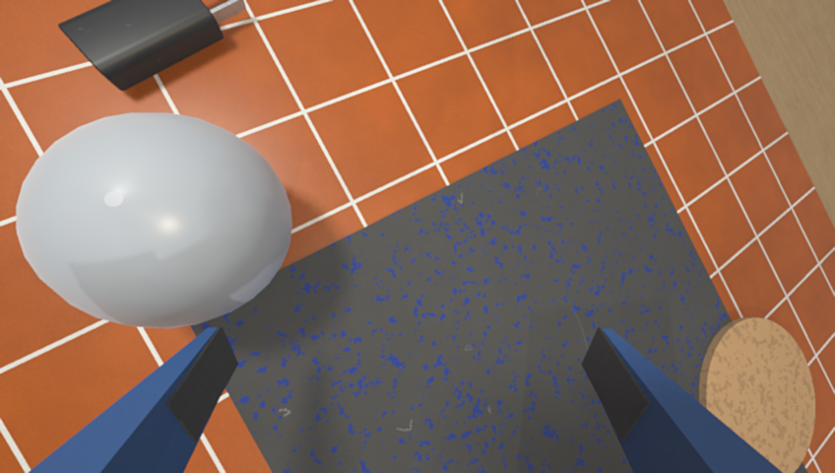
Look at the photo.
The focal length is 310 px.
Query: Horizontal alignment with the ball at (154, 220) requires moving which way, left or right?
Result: left
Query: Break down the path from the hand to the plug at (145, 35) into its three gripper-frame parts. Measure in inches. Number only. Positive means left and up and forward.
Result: (4.1, 3.0, 3.4)
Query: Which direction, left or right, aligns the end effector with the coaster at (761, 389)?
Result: right
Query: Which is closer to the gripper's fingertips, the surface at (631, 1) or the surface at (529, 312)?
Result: surface at (529, 312)
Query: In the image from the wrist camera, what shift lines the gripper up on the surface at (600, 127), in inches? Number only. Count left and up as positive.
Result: (-4.7, 1.2)
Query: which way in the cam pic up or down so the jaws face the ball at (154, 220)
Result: up
